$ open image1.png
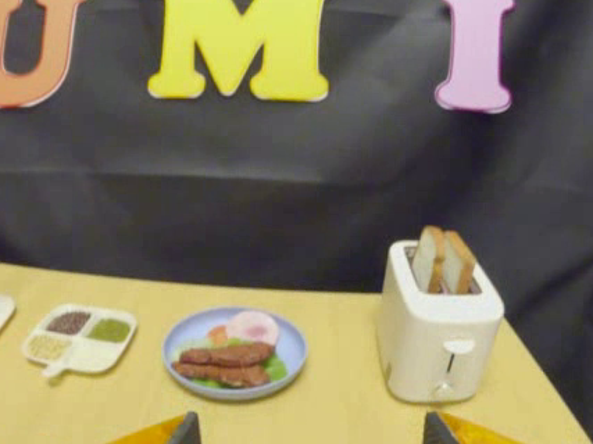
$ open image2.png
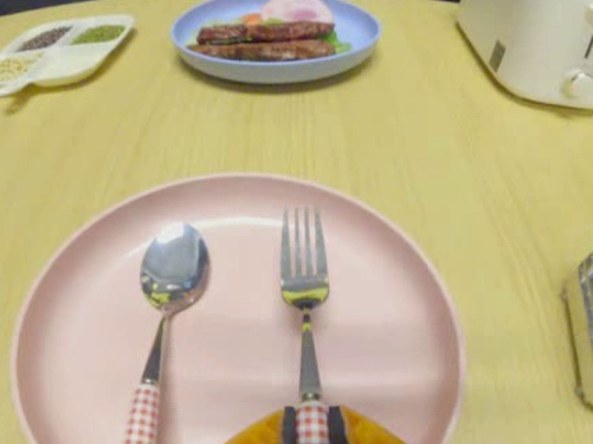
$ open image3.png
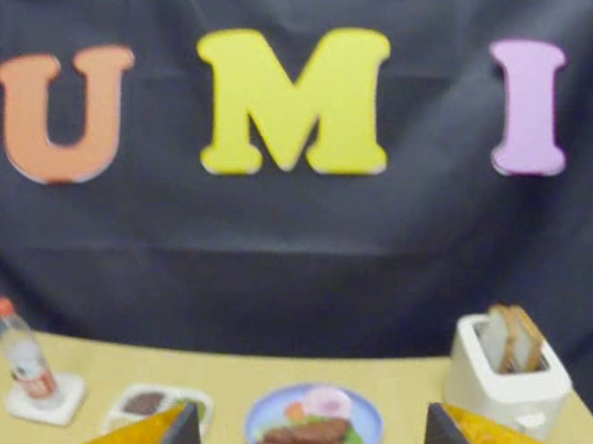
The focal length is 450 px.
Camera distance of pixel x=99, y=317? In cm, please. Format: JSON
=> {"value_cm": 88.6}
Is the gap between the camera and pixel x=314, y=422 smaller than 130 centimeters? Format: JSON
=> {"value": true}
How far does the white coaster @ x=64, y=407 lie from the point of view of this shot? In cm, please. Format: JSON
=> {"value_cm": 59.0}
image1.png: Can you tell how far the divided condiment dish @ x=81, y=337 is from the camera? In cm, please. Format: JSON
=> {"value_cm": 57.7}
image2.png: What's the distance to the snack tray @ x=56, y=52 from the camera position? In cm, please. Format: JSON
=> {"value_cm": 38.3}
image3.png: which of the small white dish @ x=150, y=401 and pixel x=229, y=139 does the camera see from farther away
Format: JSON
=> {"value": "pixel x=229, y=139"}
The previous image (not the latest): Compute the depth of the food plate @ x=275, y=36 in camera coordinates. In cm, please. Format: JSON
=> {"value_cm": 36.0}
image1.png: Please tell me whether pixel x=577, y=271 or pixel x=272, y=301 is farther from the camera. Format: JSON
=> {"value": "pixel x=577, y=271"}
